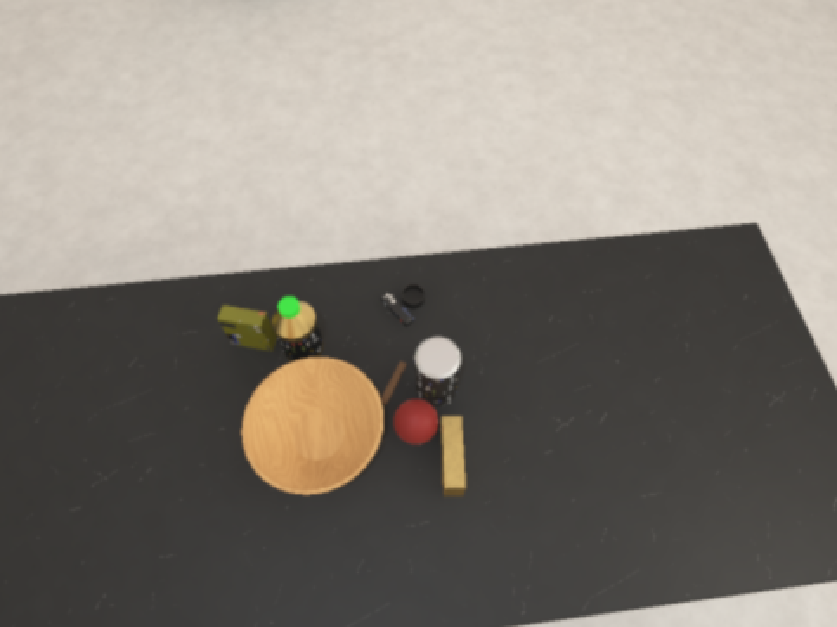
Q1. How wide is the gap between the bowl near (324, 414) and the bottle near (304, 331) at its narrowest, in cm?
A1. 2.0 cm

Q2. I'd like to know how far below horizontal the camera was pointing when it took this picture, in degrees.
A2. 62 degrees

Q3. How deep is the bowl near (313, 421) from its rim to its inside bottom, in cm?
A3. 5.9 cm

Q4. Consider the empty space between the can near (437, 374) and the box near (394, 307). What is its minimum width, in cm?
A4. 8.6 cm

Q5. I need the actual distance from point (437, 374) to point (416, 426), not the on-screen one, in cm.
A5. 8.7 cm

